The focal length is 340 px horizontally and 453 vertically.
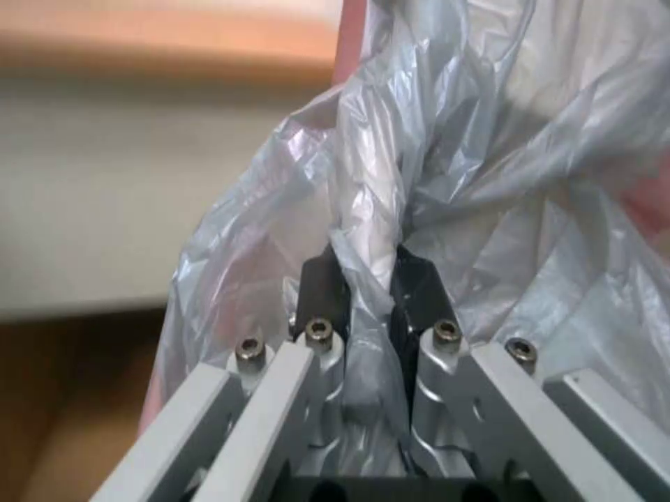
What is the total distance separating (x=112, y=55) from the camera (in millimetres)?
197

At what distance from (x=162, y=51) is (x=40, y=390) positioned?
41.6 cm

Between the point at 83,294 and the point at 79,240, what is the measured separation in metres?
0.037

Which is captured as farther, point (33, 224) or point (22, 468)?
point (22, 468)

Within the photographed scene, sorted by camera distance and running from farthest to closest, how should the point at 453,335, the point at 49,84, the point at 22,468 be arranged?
the point at 22,468
the point at 49,84
the point at 453,335

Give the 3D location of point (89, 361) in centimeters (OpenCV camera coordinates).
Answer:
(-38.1, 12.8, 52.5)

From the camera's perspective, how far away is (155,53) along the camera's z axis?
7.95 inches

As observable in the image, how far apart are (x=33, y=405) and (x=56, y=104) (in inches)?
13.82

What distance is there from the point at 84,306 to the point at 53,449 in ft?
0.896

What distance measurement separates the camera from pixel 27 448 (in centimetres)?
40.1

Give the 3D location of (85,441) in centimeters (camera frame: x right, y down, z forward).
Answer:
(-32.6, 18.6, 44.0)

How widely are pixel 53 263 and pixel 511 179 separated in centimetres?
30.7

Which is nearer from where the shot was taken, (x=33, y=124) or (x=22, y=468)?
(x=33, y=124)

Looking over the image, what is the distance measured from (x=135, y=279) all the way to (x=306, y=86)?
0.585ft

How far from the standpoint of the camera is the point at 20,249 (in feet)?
0.803

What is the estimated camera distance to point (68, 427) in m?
0.451

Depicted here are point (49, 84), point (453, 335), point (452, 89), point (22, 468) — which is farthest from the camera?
point (22, 468)

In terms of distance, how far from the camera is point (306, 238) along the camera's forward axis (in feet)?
0.465

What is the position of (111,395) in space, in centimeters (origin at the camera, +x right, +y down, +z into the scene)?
(-32.5, 15.7, 49.1)

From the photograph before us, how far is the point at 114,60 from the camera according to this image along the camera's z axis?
0.651 ft

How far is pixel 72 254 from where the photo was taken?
254 millimetres

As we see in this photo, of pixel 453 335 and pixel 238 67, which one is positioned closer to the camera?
pixel 453 335

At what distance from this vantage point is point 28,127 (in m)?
0.216
